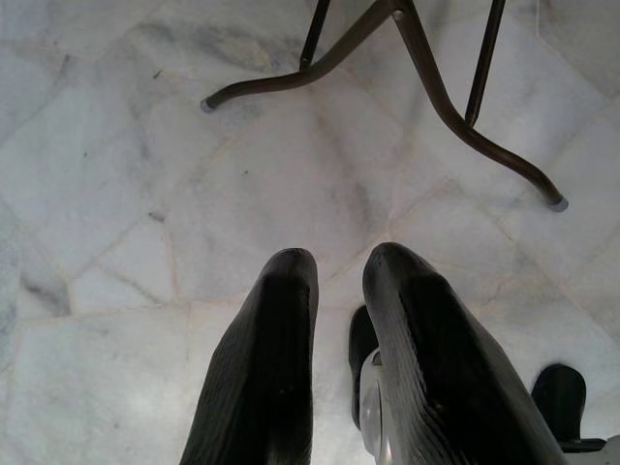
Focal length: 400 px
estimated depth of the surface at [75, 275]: 69.4 cm
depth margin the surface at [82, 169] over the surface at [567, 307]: 9.5 cm
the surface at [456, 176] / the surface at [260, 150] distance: 34.3 cm
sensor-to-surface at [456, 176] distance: 67.2 cm
